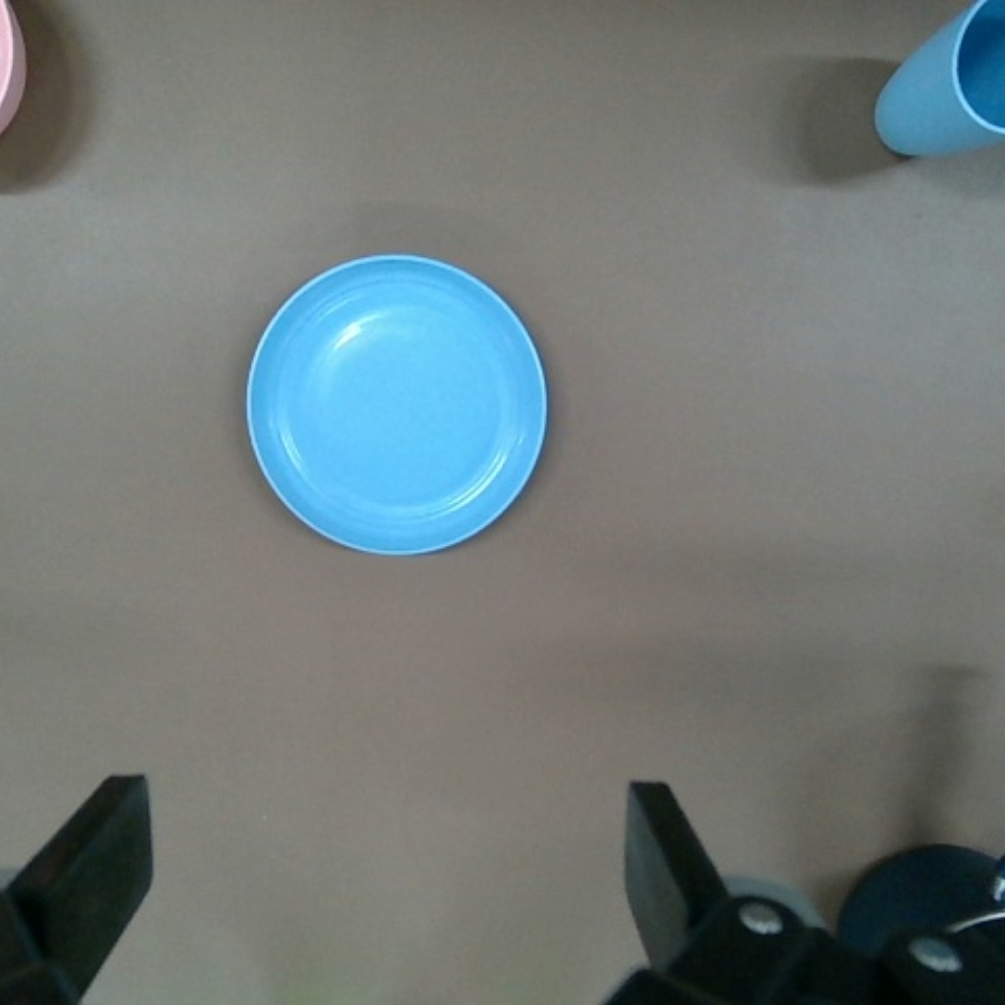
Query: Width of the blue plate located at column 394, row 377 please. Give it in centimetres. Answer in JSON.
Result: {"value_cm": 19.9}
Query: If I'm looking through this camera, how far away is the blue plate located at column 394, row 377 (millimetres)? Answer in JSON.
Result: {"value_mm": 551}
